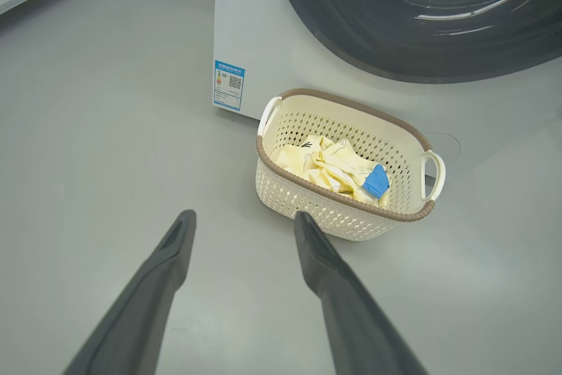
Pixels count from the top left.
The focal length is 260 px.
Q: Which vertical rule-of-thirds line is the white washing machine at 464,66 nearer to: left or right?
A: right
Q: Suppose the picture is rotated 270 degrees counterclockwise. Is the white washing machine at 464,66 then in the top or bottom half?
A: bottom
